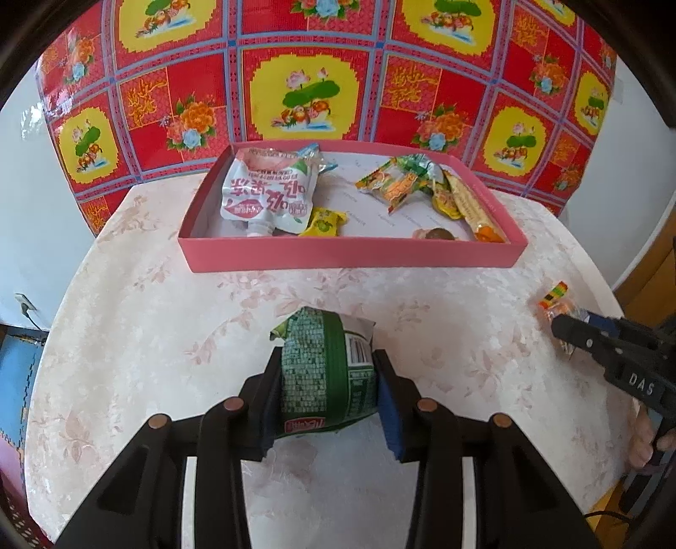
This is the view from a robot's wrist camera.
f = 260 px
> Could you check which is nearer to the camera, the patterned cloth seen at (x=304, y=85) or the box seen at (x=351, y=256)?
the box
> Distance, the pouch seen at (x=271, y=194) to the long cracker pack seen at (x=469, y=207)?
17.3 cm
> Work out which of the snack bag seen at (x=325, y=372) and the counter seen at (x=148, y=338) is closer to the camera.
the snack bag
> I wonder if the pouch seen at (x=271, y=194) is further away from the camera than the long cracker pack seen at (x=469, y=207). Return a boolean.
false
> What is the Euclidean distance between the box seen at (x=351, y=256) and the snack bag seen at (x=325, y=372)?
9.3 cm
